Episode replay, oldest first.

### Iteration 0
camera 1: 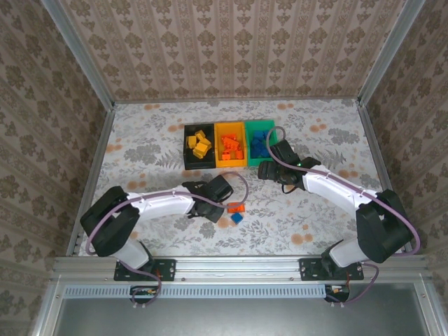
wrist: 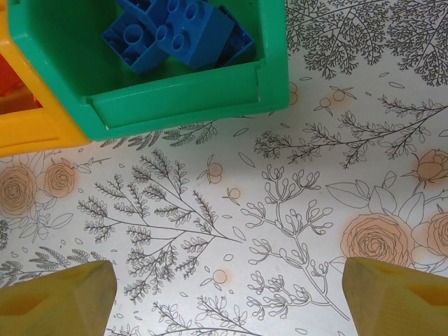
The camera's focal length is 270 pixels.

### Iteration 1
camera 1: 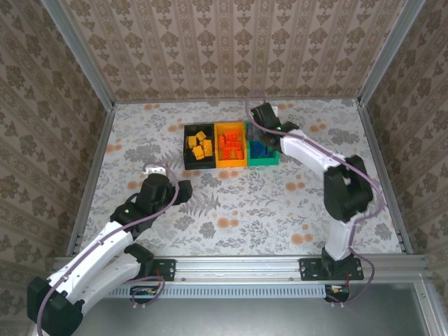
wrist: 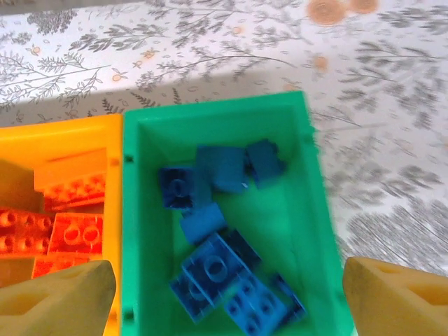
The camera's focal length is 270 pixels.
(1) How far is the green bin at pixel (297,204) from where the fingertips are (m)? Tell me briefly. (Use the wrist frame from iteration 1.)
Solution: approx 0.111 metres
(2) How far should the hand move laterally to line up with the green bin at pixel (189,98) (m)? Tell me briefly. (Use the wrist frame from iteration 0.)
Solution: 0.020 metres left, more or less.
